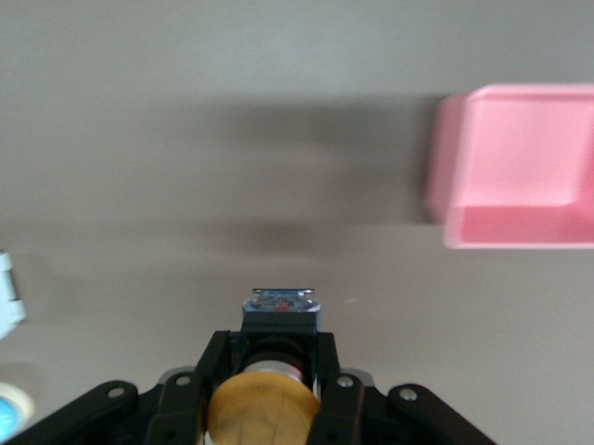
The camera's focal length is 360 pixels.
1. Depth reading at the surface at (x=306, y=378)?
Maybe 132 millimeters.
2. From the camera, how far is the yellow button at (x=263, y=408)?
113 millimeters or so.
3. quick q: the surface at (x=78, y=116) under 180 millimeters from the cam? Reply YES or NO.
NO
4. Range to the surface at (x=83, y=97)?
I'd say 284 millimeters.
